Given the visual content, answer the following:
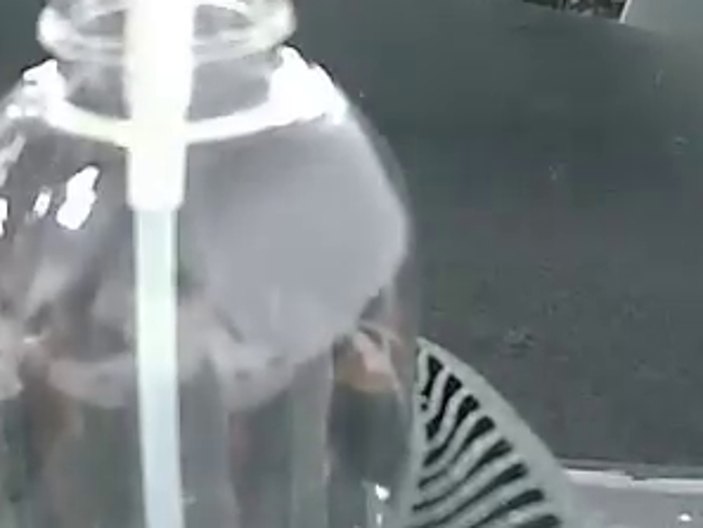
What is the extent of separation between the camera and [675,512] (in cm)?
26.1

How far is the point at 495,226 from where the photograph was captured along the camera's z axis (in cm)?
40.0

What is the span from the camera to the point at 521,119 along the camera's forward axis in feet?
1.480

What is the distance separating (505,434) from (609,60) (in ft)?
1.235

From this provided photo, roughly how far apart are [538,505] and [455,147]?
31.9 cm

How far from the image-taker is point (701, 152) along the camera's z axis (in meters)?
0.431

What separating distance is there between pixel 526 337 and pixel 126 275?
257 mm

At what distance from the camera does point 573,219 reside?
402 millimetres

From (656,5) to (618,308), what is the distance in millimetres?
642

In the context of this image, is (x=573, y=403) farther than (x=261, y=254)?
Yes

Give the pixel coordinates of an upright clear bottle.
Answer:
[192, 384]

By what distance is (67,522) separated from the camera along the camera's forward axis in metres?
0.125

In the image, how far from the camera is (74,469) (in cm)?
12.2

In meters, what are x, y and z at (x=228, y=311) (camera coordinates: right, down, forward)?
(-0.014, 0.005, 0.118)

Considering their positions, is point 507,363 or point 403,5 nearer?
point 507,363

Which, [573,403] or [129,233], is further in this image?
[573,403]

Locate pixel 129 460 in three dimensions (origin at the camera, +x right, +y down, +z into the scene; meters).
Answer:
(-0.025, 0.022, 0.121)

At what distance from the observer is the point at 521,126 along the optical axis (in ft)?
1.465
